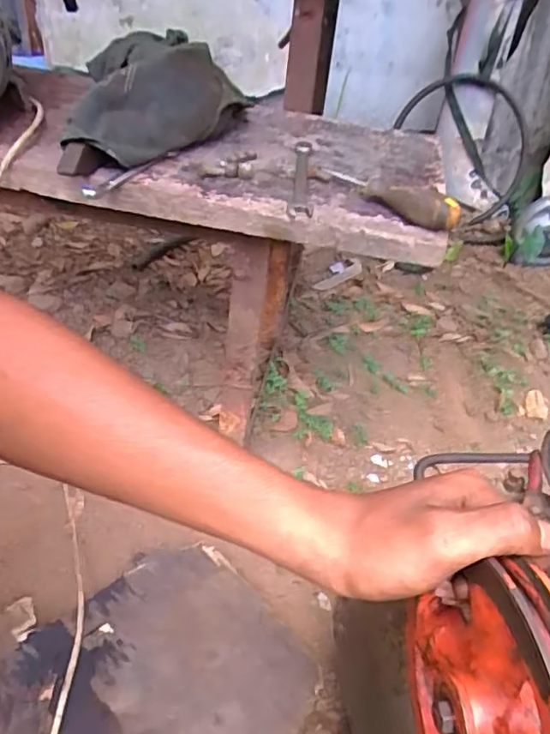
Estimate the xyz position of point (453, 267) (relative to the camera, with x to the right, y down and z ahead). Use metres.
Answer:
(0.369, -0.204, 1.181)

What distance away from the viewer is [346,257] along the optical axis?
1.174 m

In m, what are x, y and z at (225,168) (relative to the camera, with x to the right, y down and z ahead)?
(-0.047, -0.188, 0.542)

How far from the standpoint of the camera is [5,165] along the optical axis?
1.760 ft

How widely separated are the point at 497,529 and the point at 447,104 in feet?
3.607

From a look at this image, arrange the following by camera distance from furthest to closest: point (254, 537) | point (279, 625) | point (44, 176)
1. point (279, 625)
2. point (44, 176)
3. point (254, 537)

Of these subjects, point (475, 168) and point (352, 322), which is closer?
point (352, 322)

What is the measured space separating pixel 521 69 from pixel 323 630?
1074 millimetres

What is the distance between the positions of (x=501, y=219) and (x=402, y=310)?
40.0 cm

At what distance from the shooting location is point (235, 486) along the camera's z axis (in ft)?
0.897

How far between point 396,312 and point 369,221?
0.584m

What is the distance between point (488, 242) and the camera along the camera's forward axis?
4.247 feet

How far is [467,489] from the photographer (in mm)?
268

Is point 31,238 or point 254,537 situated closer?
point 254,537

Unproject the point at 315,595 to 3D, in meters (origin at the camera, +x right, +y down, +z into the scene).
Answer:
(0.049, 0.275, 0.689)

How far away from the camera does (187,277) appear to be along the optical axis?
1.129 m

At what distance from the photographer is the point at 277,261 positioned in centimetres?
86.9

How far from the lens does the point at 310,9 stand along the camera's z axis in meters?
0.544

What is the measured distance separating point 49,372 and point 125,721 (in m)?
0.454

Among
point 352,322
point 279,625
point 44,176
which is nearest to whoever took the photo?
point 44,176

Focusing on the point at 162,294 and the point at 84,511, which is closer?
the point at 84,511

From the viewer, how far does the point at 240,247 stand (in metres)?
0.585

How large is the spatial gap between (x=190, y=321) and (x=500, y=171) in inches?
31.95
